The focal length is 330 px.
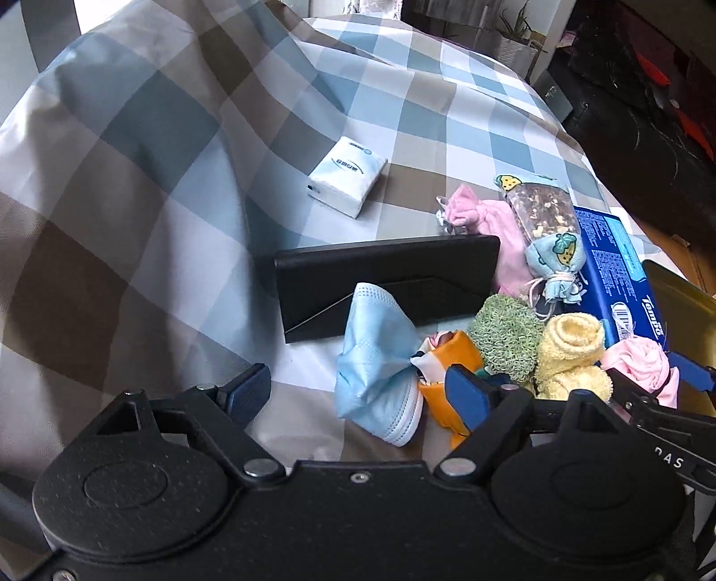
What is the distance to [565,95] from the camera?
2.601ft

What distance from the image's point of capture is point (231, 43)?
8.89 inches

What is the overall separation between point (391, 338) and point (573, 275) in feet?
0.508

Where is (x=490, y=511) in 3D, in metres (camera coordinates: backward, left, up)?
(-0.047, -0.023, -0.039)

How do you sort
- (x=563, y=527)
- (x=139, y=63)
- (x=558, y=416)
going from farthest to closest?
(x=139, y=63) → (x=558, y=416) → (x=563, y=527)

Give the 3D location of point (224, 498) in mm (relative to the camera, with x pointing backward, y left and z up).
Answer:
(-48, 25, -37)

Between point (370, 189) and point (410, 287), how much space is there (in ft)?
0.450

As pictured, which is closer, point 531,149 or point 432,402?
point 432,402

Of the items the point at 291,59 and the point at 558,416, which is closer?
the point at 558,416

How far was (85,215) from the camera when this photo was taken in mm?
121

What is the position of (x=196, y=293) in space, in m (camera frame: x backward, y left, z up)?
(-0.190, 0.102, -0.001)

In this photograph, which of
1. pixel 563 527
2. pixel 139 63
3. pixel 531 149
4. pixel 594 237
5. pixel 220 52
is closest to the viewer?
pixel 563 527

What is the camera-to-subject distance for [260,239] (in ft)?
0.782

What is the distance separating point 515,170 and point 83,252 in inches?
16.96

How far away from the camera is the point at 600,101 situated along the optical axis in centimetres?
71.6

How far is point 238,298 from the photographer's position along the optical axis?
0.660 ft

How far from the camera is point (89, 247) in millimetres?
123

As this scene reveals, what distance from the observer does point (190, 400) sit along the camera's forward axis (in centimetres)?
8.6

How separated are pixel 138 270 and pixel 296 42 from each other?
1.100ft

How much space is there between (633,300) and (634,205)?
45.36 inches

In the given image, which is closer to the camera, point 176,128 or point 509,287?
point 176,128

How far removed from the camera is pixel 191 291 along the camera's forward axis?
188mm

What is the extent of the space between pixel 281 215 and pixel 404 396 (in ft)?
0.581
